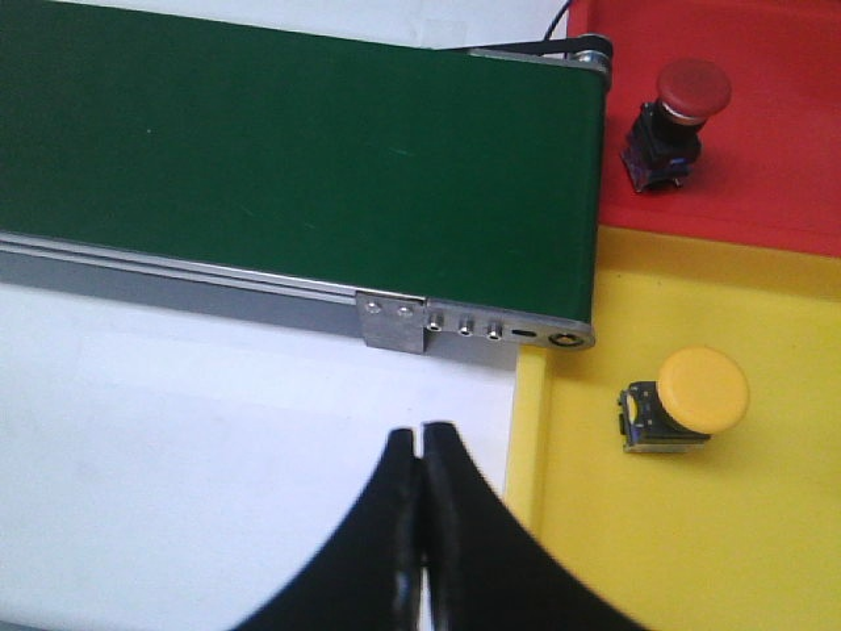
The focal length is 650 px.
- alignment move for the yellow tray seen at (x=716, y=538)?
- Right: 14.5 cm and down: 15.3 cm.
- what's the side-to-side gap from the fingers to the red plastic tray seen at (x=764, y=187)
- Right: 21.1 cm.
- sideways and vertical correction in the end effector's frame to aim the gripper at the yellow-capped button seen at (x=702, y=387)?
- Right: 11.6 cm and down: 6.0 cm.
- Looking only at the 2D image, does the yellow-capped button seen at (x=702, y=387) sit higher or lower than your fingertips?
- Higher.
